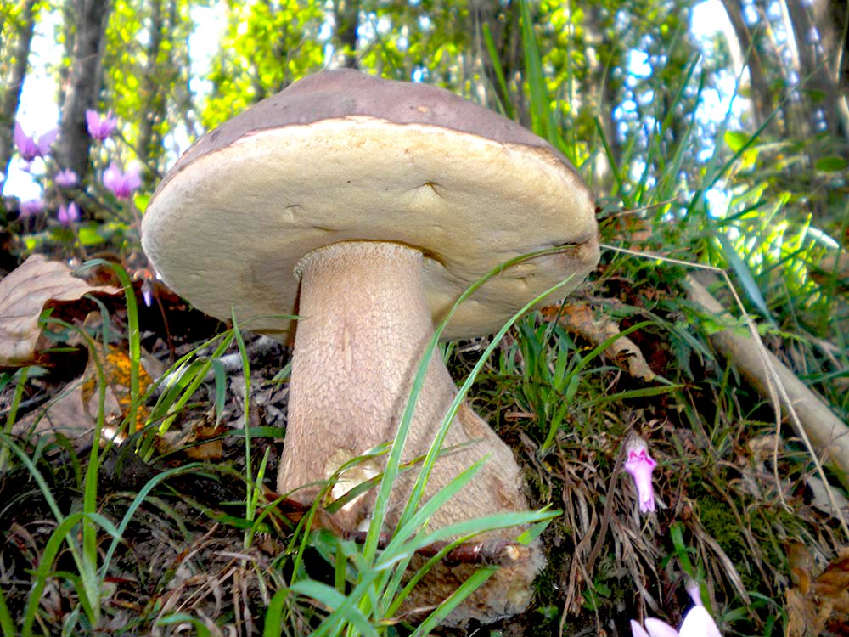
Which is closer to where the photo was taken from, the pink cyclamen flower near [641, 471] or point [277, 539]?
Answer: Point [277, 539].
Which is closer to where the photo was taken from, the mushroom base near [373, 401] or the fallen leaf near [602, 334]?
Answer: The mushroom base.
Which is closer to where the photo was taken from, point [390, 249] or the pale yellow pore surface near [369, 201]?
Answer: The pale yellow pore surface near [369, 201].
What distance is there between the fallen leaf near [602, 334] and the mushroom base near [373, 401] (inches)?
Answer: 4.1in.
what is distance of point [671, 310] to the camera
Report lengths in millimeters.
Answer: 272mm.
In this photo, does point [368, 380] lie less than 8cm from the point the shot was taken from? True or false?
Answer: False.
